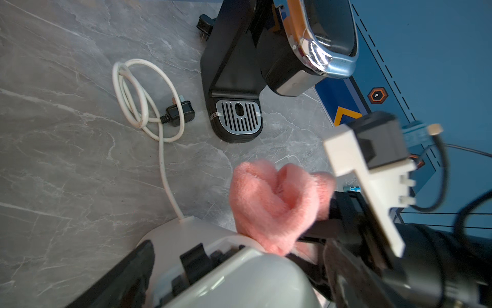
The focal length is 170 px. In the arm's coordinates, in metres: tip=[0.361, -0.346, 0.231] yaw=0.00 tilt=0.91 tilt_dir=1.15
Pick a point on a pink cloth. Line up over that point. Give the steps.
Pink cloth: pixel (277, 201)
Going straight down, the gripper lands at: (240, 248)
Error right in the image ≈ 0.051 m
Error up in the image ≈ 0.027 m
Image right, in the arm's axes = (cos(yaw), sin(yaw)) = (cos(0.00), sin(0.00)) = (1.000, 0.000)
Image up, in the arm's axes = (-sin(yaw), cos(yaw)) = (0.000, 1.000)
Move = error right * image right + error up * image up = 0.051 * (1.000, 0.000) + 0.027 * (0.000, 1.000) = (0.051, 0.027) m
New position = tip + move = (0.361, -0.346) + (0.051, 0.027) = (0.412, -0.319) m
Distance to move = sqrt(0.051^2 + 0.027^2) = 0.058 m
Lined up before the move (within 0.02 m)? 0.058 >= 0.02, so no
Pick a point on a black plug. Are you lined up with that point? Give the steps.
Black plug: pixel (171, 117)
Going straight down, the gripper lands at: (240, 248)
Error right in the image ≈ -0.034 m
Error up in the image ≈ 0.160 m
Image right, in the arm's axes = (cos(yaw), sin(yaw)) = (cos(0.00), sin(0.00)) = (1.000, 0.000)
Image up, in the arm's axes = (-sin(yaw), cos(yaw)) = (0.000, 1.000)
Move = error right * image right + error up * image up = -0.034 * (1.000, 0.000) + 0.160 * (0.000, 1.000) = (-0.034, 0.160) m
New position = tip + move = (0.361, -0.346) + (-0.034, 0.160) = (0.327, -0.186) m
Distance to move = sqrt((-0.034)^2 + 0.160^2) = 0.164 m
Lined up (within 0.02 m)? 0.164 >= 0.02, so no
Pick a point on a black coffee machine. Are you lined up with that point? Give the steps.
Black coffee machine: pixel (282, 44)
Going straight down, the gripper lands at: (240, 248)
Error right in the image ≈ 0.056 m
Error up in the image ≈ 0.180 m
Image right, in the arm's axes = (cos(yaw), sin(yaw)) = (cos(0.00), sin(0.00)) = (1.000, 0.000)
Image up, in the arm's axes = (-sin(yaw), cos(yaw)) = (0.000, 1.000)
Move = error right * image right + error up * image up = 0.056 * (1.000, 0.000) + 0.180 * (0.000, 1.000) = (0.056, 0.180) m
New position = tip + move = (0.361, -0.346) + (0.056, 0.180) = (0.417, -0.166) m
Distance to move = sqrt(0.056^2 + 0.180^2) = 0.189 m
Lined up (within 0.02 m)? 0.189 >= 0.02, so no
